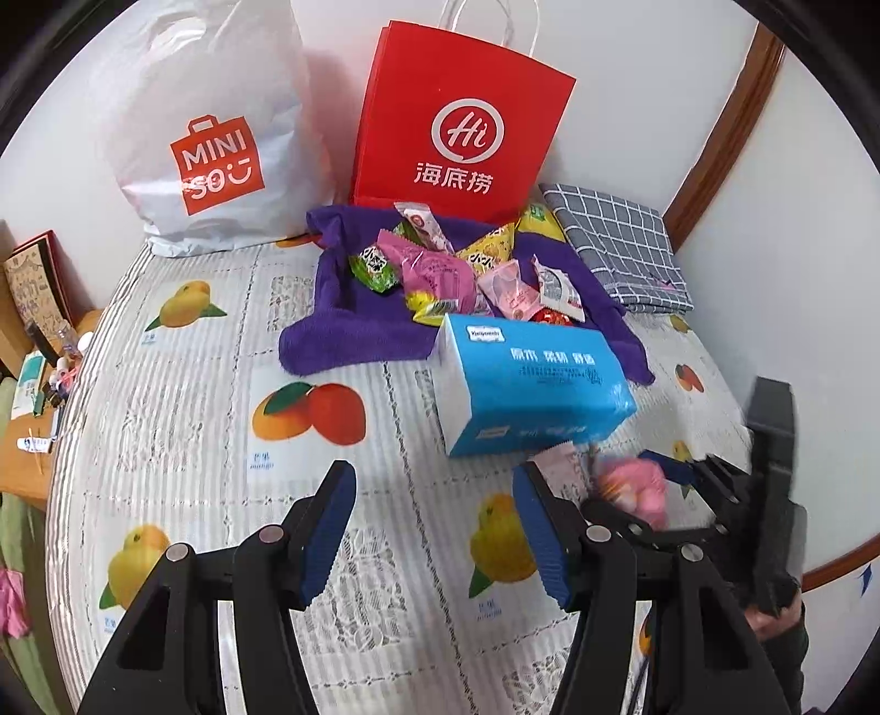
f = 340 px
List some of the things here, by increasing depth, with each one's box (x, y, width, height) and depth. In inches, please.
- blue tissue pack: [429, 314, 207, 143]; 8.4 in
- white snack package: [530, 441, 60, 64]; 8.9 in
- purple towel: [279, 205, 375, 179]; 9.5 in
- yellow snack bag: [405, 290, 54, 37]; 10.1 in
- white snack package: [394, 201, 61, 54]; 10.6 in
- red paper bag: [351, 21, 224, 203]; 11.6 in
- green snack bag: [392, 221, 32, 26]; 11.6 in
- green snack bag: [349, 243, 50, 50]; 12.0 in
- white snack package: [532, 256, 53, 66]; 13.2 in
- yellow snack bag: [455, 222, 60, 55]; 13.9 in
- yellow snack bag: [516, 204, 50, 38]; 17.7 in
- gray checkered cloth: [539, 184, 155, 129]; 19.8 in

